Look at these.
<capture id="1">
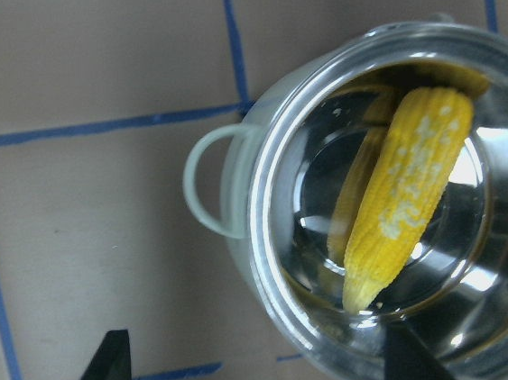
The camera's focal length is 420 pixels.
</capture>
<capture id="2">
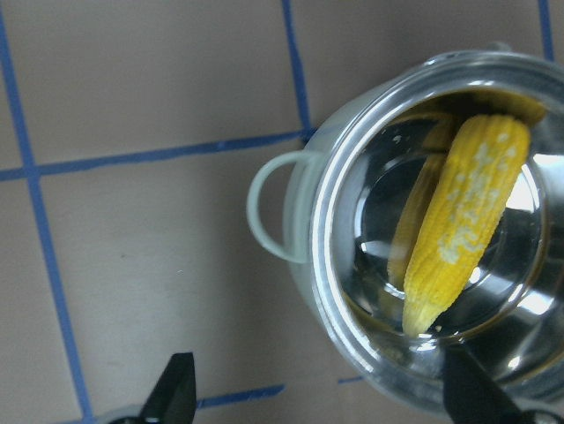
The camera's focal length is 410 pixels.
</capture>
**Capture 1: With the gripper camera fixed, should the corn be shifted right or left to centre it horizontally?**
left

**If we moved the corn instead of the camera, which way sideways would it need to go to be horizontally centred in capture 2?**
left

